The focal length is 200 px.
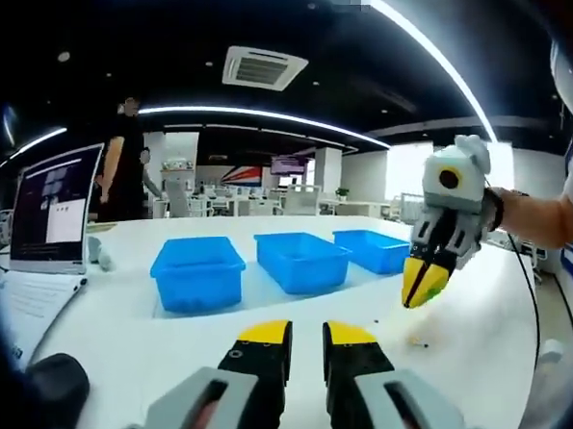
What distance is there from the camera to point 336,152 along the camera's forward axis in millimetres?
5126

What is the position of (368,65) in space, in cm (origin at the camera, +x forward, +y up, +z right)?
(191.3, 193.2, 98.1)

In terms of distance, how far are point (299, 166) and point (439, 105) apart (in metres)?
2.782

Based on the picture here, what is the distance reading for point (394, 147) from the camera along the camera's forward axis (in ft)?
15.011

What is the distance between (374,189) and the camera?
4.878 m

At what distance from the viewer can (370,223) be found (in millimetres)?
1051

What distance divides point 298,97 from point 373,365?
368.2 cm

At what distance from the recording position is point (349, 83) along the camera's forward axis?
2441 millimetres

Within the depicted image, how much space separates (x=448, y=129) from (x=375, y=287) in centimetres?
453.7

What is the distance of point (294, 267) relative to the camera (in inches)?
10.70

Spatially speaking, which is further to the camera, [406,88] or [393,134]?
[393,134]

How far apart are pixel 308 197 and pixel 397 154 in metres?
3.430

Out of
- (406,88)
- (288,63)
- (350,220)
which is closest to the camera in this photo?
(350,220)

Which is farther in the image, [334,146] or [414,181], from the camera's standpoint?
[334,146]

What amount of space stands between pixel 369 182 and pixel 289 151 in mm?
2292

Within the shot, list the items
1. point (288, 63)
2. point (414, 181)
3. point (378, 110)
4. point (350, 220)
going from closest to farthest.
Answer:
1. point (350, 220)
2. point (288, 63)
3. point (378, 110)
4. point (414, 181)

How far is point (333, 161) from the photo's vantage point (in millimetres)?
5098

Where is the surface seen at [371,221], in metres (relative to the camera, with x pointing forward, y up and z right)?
(1.125, -0.038, 0.499)

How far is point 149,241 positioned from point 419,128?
4.674 metres

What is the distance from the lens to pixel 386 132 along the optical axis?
160.86 inches

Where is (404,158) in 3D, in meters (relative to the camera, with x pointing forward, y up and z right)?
(4.380, 1.495, 2.963)

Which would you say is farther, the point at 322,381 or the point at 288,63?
the point at 288,63

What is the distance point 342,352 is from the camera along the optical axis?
0.234ft
